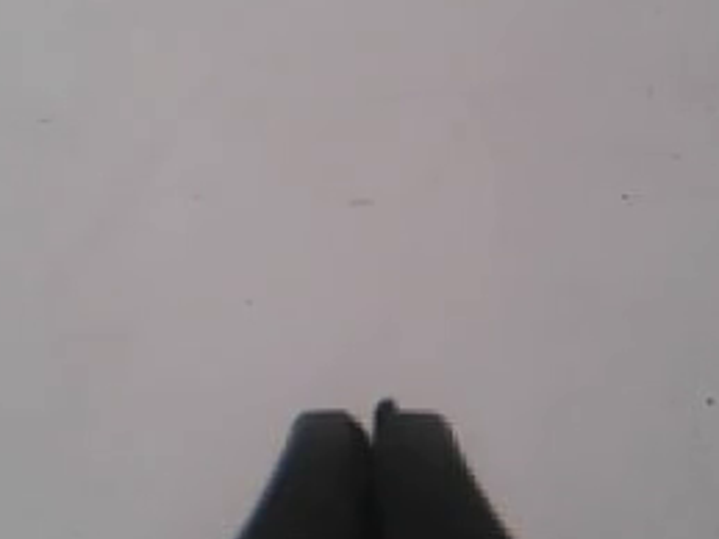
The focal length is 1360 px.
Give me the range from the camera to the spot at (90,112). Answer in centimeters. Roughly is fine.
32 cm
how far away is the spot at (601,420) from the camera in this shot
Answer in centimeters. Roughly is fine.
27 cm
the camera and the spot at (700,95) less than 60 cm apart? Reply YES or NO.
YES
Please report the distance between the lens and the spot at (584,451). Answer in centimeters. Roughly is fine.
27 cm
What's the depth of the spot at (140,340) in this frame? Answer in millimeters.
281 mm
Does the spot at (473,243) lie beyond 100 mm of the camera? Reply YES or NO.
YES
